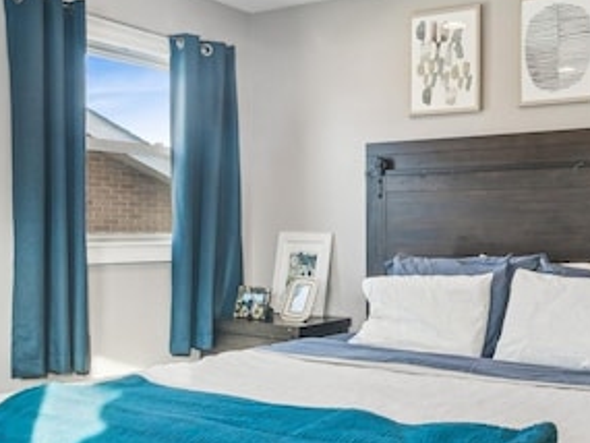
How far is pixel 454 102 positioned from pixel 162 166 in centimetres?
159

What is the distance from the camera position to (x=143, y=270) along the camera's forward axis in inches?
160

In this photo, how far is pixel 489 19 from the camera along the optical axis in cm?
367

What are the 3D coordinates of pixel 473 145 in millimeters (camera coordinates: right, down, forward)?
(867, -370, 3636)

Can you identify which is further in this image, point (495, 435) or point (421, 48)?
point (421, 48)

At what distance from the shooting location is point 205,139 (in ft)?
13.9

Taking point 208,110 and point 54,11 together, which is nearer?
point 54,11

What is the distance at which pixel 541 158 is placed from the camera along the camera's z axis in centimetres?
341

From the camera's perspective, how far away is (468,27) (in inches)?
145

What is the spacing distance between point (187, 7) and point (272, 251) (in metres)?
1.40

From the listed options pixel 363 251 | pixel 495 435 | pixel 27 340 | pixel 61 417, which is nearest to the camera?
pixel 495 435

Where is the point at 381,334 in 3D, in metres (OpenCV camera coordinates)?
(0.37, 0.48, 3.22)

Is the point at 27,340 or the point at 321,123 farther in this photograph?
the point at 321,123

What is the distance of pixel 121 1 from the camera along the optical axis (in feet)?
13.1

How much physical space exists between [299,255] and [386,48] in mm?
1220

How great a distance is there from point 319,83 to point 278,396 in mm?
2429

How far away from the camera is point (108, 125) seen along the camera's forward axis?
404 centimetres

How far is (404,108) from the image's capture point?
395 centimetres

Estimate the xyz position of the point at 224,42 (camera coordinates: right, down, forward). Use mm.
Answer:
(-374, -1011, 4501)

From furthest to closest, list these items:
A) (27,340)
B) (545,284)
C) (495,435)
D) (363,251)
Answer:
(363,251) > (27,340) > (545,284) > (495,435)

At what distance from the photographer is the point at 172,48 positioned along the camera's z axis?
4169mm

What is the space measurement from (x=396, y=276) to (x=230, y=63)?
66.2 inches

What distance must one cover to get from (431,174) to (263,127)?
1184mm
